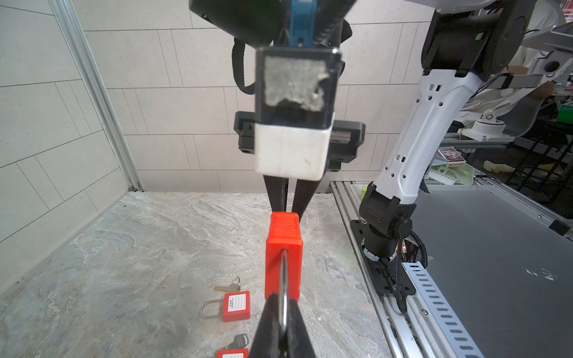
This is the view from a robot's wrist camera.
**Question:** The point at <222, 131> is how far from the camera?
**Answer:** 66 cm

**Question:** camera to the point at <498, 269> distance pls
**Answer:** 42 cm

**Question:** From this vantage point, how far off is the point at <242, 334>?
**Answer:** 33 cm

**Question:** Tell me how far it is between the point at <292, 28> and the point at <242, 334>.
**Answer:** 38 cm

